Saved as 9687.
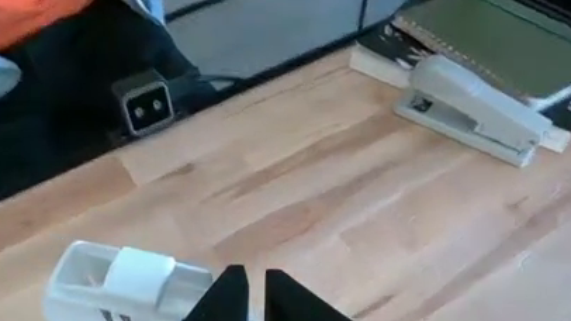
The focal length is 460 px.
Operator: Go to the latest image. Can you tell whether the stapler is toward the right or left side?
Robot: right
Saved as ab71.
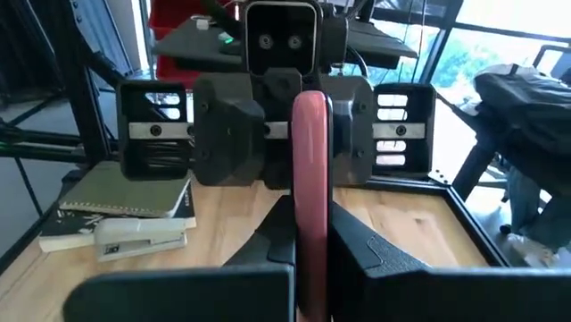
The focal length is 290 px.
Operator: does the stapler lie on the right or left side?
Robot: left
